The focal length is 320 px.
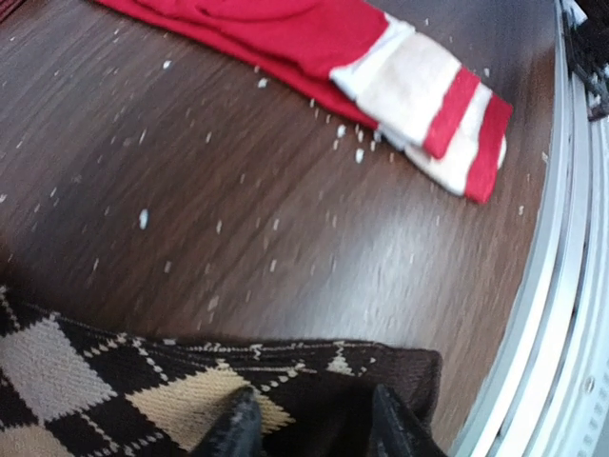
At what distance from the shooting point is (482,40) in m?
0.187

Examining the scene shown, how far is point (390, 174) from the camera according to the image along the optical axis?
13.2 cm

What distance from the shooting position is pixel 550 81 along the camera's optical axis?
0.675 ft

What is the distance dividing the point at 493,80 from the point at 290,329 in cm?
20.0

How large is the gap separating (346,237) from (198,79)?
0.301ft

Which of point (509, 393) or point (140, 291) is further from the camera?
point (509, 393)

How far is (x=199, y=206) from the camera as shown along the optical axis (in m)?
0.108

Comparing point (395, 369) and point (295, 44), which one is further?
point (295, 44)

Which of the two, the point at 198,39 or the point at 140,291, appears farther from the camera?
the point at 198,39

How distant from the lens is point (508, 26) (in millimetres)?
212

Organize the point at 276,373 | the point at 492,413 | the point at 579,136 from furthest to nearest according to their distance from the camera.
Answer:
the point at 579,136
the point at 492,413
the point at 276,373

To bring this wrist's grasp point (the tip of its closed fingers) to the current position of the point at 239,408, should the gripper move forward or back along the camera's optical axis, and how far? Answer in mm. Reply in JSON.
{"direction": "back", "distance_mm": 17}

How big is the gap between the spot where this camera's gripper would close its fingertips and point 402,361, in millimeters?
34

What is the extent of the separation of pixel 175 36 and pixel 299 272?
0.124m

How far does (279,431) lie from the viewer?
0.289 ft

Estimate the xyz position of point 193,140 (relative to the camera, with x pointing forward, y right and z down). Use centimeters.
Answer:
(11.3, -4.6, -3.7)

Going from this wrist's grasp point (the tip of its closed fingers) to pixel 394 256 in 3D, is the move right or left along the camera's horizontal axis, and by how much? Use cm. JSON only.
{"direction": "right", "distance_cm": 3.1}

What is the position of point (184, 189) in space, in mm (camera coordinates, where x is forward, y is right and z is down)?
(108, -47, -17)

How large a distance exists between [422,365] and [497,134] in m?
0.122

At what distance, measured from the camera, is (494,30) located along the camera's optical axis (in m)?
0.198

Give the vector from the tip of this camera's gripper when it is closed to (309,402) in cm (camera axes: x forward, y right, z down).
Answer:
(-0.1, -0.2, 0.0)

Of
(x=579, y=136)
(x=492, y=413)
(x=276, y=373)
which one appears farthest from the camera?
(x=579, y=136)

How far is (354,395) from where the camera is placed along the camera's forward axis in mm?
96

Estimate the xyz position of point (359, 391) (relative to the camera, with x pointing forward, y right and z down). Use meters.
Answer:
(0.097, 0.015, 0.051)

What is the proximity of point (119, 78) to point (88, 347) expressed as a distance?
10.9 cm

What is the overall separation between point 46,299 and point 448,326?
0.515 ft

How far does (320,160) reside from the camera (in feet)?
0.409
